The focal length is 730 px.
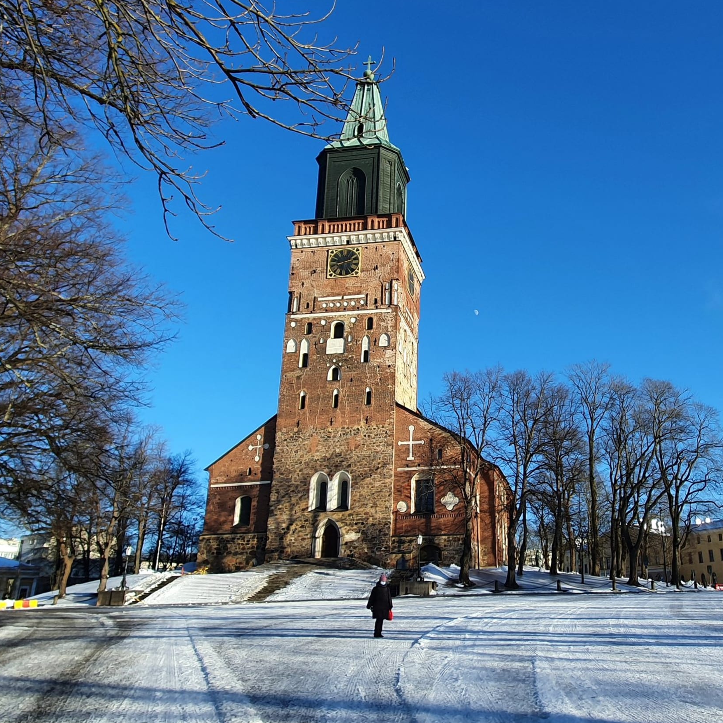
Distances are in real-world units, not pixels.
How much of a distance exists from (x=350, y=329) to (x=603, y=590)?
18.0 metres

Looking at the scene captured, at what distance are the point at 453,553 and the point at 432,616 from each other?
20.1 metres

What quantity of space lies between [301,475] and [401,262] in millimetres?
12823

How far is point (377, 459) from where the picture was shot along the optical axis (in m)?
36.7

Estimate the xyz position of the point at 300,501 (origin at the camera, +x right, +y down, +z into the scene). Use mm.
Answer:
(-3068, 7062, 36836)

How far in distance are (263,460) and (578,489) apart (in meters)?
18.8

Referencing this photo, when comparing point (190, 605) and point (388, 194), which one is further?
point (388, 194)

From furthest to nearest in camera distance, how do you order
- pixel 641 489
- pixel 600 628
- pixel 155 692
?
pixel 641 489 > pixel 600 628 > pixel 155 692

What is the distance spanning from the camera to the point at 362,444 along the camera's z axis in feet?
122

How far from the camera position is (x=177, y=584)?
31.0 m

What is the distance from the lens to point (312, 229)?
41.5 metres

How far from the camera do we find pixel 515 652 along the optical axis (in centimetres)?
912

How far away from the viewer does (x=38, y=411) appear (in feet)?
39.2

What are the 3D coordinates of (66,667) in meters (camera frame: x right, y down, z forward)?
(-3.26, 3.39, 8.20)

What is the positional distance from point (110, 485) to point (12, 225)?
16.6 feet

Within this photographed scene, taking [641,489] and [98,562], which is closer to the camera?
[641,489]

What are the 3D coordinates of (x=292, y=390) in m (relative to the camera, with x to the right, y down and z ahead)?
(-3.67, 1.53, 38.92)

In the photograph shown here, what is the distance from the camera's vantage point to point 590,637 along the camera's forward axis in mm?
10712

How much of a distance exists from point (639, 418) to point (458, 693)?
110ft

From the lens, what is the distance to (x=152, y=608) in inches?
863

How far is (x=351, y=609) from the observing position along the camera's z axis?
18.8 metres

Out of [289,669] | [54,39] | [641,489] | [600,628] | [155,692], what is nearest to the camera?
[54,39]

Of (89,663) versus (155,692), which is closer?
(155,692)
